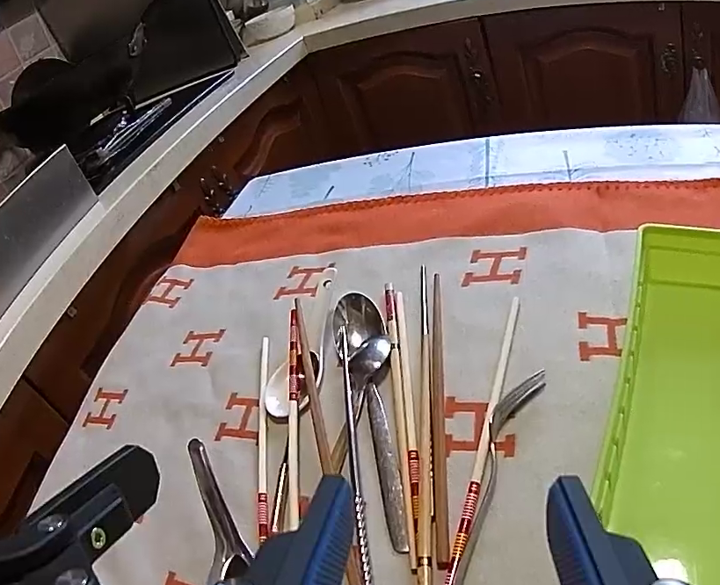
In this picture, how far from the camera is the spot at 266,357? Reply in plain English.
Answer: The camera is separated from the spot at 266,357 by 43.0 centimetres.
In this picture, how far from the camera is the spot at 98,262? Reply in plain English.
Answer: The camera is separated from the spot at 98,262 by 56.6 centimetres.
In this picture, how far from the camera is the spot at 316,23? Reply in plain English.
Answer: The camera is separated from the spot at 316,23 by 108.3 centimetres.
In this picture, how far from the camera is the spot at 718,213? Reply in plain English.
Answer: The camera is separated from the spot at 718,213 by 38.1 centimetres.
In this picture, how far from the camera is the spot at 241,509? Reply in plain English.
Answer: The camera is separated from the spot at 241,509 by 32.6 centimetres.
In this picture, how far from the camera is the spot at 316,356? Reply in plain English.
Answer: The camera is separated from the spot at 316,356 by 40.2 centimetres.
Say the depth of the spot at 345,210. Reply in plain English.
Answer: The camera depth at the spot at 345,210 is 56.6 centimetres.
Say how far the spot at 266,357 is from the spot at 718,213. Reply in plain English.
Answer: distance from the spot at 266,357 to the spot at 718,213 is roughly 40.0 centimetres
